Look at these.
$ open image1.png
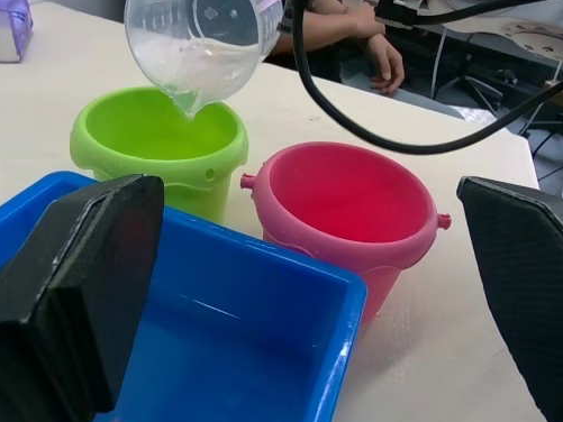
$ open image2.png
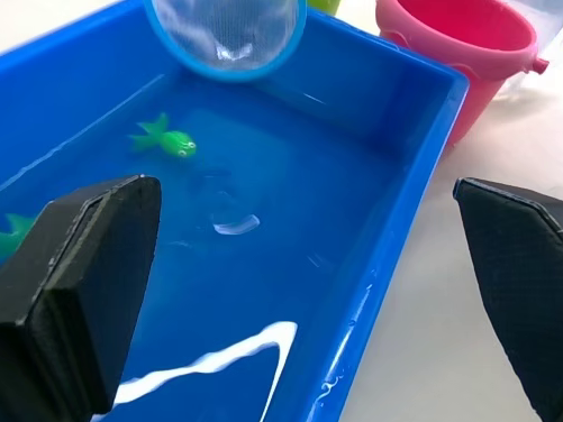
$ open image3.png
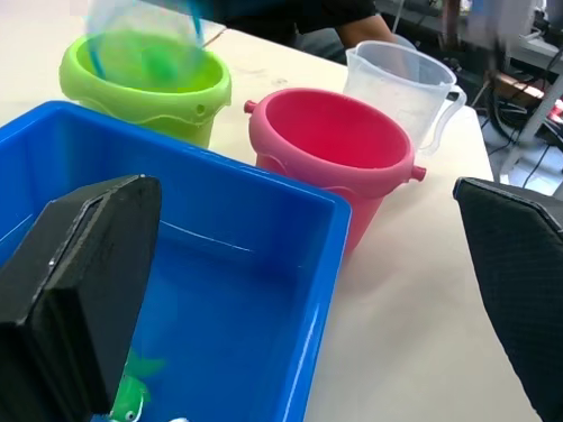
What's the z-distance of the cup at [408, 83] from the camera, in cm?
About 35.1 centimeters
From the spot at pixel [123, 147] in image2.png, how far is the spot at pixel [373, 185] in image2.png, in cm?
About 15.2 centimeters
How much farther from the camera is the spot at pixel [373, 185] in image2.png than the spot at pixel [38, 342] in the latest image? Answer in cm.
22.4 centimeters
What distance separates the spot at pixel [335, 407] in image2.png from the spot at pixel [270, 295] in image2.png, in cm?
About 8.9 centimeters
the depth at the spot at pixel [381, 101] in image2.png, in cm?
About 29.1 centimeters
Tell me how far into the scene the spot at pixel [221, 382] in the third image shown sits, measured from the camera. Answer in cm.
About 22.1 centimeters
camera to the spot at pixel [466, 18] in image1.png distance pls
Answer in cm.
About 25.6 centimeters
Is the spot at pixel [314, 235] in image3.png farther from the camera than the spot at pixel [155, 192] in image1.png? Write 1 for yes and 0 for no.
1
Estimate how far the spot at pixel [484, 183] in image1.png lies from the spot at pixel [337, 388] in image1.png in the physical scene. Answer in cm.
About 12.2 centimeters
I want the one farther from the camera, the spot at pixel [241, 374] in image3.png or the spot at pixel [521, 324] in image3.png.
The spot at pixel [241, 374] in image3.png
